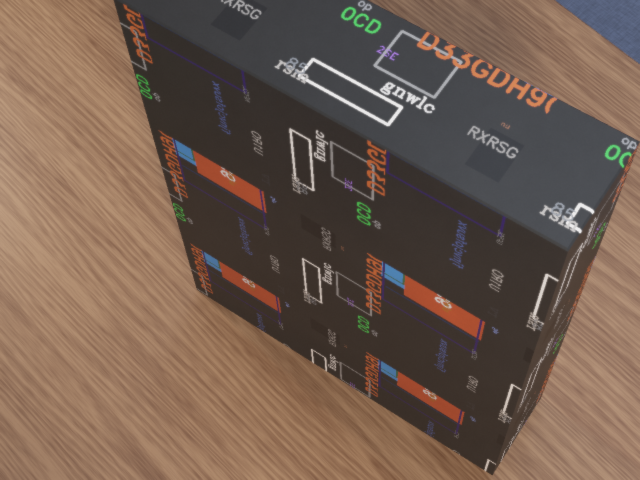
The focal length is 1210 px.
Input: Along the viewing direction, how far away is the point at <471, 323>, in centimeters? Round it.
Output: 51 centimeters
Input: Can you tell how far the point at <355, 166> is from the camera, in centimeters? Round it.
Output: 46 centimeters
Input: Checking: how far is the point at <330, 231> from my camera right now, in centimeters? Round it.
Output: 53 centimeters
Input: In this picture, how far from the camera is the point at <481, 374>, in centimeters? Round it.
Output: 55 centimeters
